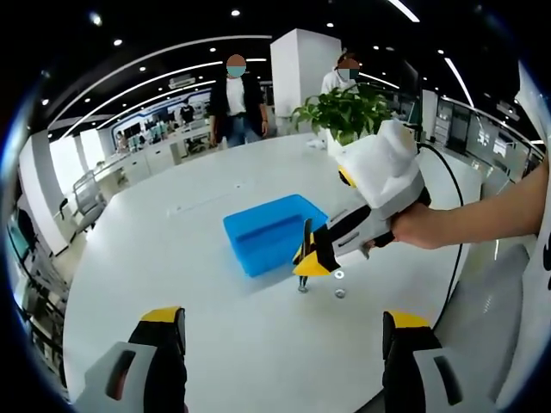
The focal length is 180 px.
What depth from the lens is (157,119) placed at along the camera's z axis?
3269 mm

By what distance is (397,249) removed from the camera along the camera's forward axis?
1.018 ft

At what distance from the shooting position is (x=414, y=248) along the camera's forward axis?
1.001 feet

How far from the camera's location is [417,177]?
0.420ft

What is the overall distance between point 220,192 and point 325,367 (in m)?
0.523

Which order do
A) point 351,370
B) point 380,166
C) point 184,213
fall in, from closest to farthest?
point 380,166 → point 351,370 → point 184,213

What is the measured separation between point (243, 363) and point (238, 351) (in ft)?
0.063

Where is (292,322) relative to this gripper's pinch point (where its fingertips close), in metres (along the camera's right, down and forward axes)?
(0.006, 0.079, 0.110)

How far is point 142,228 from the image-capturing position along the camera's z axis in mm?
420

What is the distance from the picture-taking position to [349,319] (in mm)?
219

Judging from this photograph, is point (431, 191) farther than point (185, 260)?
Yes

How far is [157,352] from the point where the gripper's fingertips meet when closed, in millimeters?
89

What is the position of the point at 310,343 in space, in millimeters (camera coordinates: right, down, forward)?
(33, 158, 198)

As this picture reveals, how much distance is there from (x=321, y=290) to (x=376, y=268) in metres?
0.107

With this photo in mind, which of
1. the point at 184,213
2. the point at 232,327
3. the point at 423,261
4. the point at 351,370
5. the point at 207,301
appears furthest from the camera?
the point at 184,213

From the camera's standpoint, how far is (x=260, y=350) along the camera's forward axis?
0.635ft

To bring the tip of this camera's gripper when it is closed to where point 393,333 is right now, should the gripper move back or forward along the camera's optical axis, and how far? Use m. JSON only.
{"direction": "back", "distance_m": 0.050}

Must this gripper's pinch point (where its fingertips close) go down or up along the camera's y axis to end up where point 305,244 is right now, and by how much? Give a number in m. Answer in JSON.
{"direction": "up", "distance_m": 0.032}

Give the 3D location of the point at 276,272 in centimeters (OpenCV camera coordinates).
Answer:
(-1.4, 8.3, 29.6)

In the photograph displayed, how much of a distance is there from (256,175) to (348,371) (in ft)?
1.953

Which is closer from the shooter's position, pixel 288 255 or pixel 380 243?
pixel 380 243

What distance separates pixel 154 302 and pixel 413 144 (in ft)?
1.385

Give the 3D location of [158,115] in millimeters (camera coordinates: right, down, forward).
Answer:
(-3273, -2774, 3243)

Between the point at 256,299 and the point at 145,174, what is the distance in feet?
8.254

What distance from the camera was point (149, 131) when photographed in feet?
10.662

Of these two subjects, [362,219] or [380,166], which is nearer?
[380,166]

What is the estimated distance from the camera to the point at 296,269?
0.749 ft
